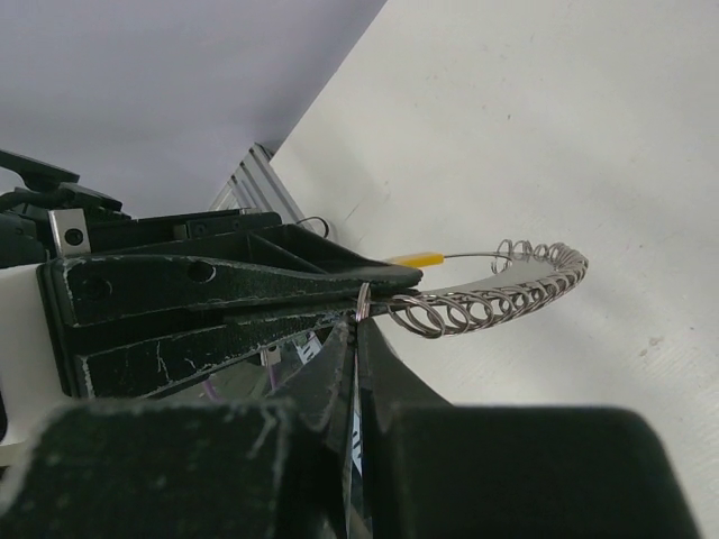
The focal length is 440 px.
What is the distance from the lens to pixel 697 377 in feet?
1.11

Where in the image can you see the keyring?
[494,304]

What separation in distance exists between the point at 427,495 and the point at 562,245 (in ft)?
1.32

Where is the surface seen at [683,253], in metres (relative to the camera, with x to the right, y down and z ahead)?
(0.267, -0.016, 0.357)

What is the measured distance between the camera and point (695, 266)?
35.1 cm

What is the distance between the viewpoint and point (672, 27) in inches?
15.49

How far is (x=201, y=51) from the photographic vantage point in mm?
610

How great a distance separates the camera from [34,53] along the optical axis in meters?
0.52

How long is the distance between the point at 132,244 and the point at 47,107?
1.769ft

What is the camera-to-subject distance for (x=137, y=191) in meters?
0.71

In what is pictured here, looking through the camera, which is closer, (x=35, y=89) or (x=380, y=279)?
(x=380, y=279)

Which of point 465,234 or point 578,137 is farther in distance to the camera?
point 465,234

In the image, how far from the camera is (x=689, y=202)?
0.36 metres

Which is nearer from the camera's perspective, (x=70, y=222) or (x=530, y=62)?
(x=70, y=222)

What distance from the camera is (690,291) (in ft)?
1.15

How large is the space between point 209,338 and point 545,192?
1.251 feet

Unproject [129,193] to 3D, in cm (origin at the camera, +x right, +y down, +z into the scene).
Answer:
(-37.7, -12.8, 70.6)

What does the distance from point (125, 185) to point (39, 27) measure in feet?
0.79
